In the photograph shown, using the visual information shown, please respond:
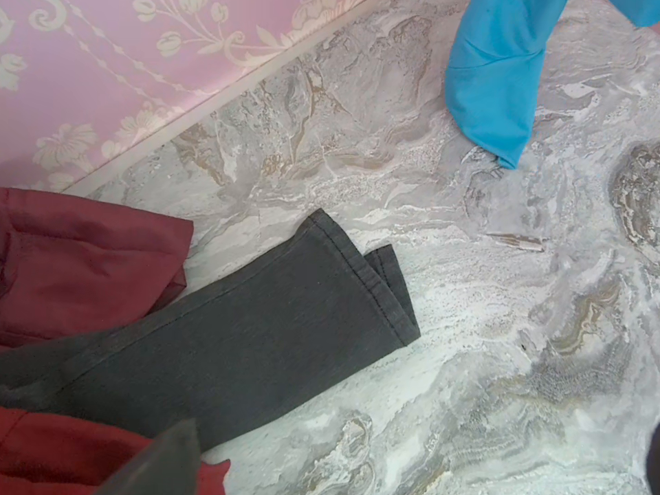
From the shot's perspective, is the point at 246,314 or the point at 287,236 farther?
the point at 287,236

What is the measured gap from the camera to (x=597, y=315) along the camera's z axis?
353 mm

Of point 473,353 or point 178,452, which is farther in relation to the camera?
point 473,353

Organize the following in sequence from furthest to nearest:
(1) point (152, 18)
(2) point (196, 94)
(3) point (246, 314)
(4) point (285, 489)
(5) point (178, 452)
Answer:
(2) point (196, 94) → (1) point (152, 18) → (3) point (246, 314) → (4) point (285, 489) → (5) point (178, 452)

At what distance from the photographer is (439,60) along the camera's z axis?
481 millimetres

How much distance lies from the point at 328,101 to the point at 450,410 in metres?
0.300

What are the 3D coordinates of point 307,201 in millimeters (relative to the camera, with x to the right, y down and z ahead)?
(-17, -41, 433)

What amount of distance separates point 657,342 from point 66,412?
16.56 inches

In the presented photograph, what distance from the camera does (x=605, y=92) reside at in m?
0.435

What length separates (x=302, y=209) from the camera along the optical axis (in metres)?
0.431

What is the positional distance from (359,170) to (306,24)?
0.203 metres

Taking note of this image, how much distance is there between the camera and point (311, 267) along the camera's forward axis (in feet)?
1.295

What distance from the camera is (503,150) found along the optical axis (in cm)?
41.4

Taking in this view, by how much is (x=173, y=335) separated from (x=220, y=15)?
281 mm

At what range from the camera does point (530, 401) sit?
0.340m

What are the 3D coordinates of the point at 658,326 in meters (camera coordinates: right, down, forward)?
(0.266, 0.062, 0.342)

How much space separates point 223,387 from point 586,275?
0.295 m

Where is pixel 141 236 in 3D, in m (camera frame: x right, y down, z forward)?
(-0.142, -0.011, 0.400)

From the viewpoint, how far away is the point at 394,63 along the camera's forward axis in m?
0.488

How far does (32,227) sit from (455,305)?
1.042 feet

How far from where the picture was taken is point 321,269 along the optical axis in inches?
15.45

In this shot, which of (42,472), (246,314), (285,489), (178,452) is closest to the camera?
(178,452)

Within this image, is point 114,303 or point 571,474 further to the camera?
point 114,303
